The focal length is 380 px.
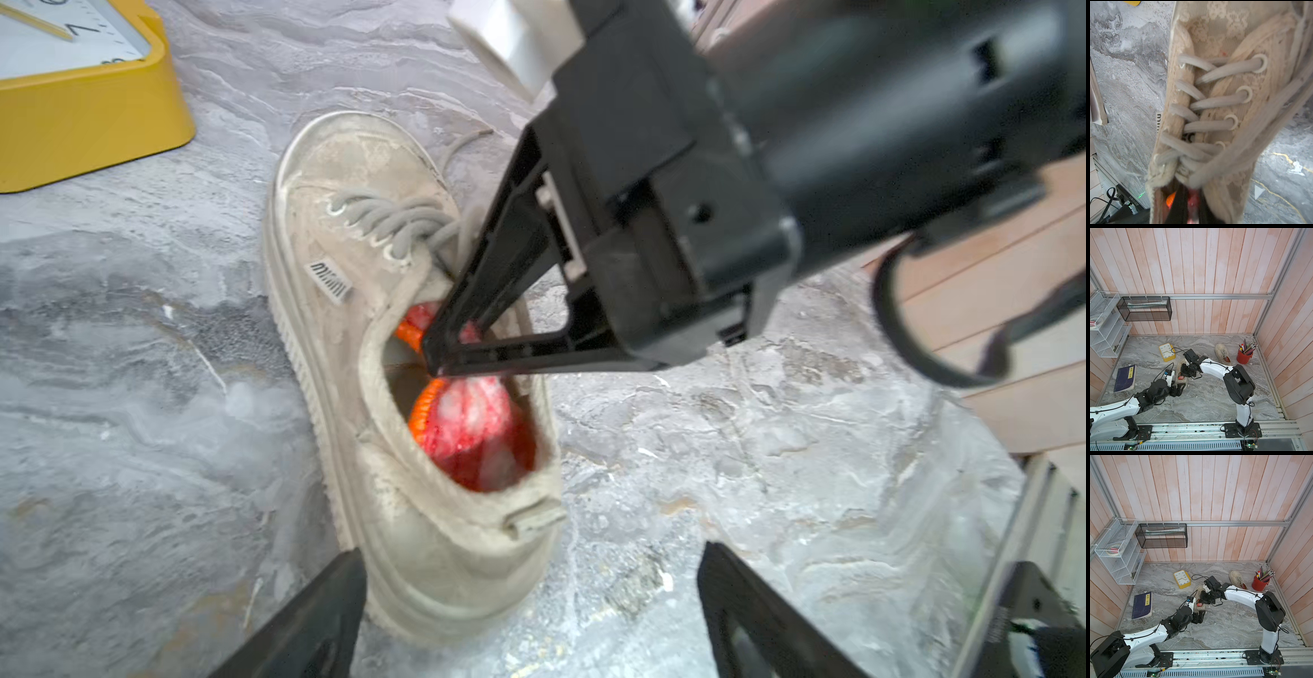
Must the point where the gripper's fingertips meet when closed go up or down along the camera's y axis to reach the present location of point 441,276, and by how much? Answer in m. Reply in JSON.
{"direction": "up", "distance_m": 0.073}

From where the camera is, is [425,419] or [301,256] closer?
[425,419]

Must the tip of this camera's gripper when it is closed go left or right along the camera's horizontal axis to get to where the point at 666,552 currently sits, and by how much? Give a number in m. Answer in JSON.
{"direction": "right", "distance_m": 0.074}

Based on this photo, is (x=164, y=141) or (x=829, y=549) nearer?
(x=164, y=141)

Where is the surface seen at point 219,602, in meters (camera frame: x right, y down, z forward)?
(-0.114, 0.087, 0.137)

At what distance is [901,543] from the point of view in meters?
0.285

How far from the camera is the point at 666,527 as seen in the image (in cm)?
21.8

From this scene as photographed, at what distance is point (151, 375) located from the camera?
16.0 cm

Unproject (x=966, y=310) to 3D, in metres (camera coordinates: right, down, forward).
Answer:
(0.544, -0.043, 0.476)

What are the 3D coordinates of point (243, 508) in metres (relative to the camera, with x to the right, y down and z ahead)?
(-0.116, 0.060, 0.152)

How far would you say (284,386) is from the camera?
0.582 feet

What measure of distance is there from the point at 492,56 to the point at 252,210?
6.73 inches

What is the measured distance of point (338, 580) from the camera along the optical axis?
0.082 m

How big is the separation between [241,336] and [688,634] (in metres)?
0.261

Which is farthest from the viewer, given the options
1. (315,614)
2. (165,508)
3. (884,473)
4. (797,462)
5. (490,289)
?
(884,473)

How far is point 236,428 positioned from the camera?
0.535 feet

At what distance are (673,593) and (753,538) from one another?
2.85 inches

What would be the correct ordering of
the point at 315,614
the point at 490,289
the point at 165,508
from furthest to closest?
the point at 165,508
the point at 490,289
the point at 315,614

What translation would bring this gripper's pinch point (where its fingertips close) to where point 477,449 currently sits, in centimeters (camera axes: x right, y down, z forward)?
(-1.7, -2.1, 2.3)

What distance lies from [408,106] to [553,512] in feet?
0.988

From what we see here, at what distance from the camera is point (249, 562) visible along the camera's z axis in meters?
0.145

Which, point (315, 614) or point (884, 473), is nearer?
point (315, 614)

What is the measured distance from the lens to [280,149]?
23.5 centimetres

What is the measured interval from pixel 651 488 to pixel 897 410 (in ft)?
1.028

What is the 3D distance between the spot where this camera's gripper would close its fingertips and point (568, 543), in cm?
10.8

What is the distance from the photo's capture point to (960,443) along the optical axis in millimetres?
382

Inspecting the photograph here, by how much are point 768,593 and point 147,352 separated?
234mm
